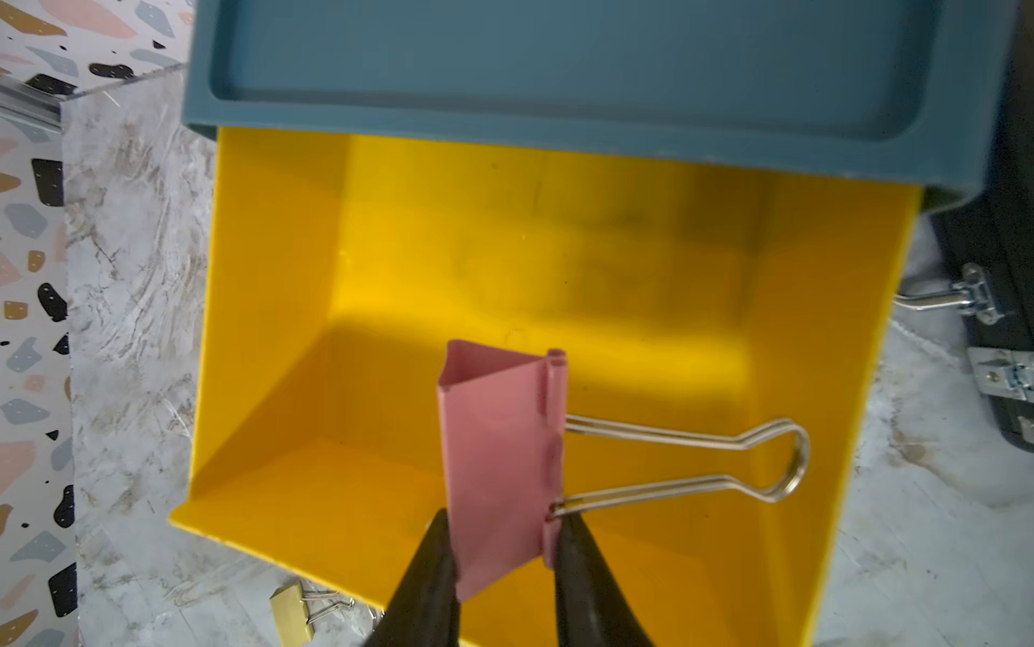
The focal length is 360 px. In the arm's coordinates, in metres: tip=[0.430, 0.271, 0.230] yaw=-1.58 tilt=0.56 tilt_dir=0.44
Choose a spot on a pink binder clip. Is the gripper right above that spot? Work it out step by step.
Pink binder clip: at (499, 448)
Going straight down, the gripper lands at: (512, 527)
Error right in the image ~ 0.002 m
Error up in the image ~ 0.023 m
Image right, in the arm's axes = (cos(yaw), sin(yaw)) = (cos(-1.58), sin(-1.58)) = (-0.009, -1.000)
Image up, in the arm's axes = (-sin(yaw), cos(yaw)) = (1.000, -0.009)
Move = error right * image right + error up * image up = 0.002 * (-0.009, -1.000) + 0.023 * (1.000, -0.009) = (0.023, -0.002) m
Target = tip + move = (0.430, 0.271) + (0.023, -0.002) = (0.453, 0.269) m
Distance to move = sqrt(0.023**2 + (-0.002)**2) = 0.023 m
Lined up (within 0.02 m)? 0.023 >= 0.02, so no
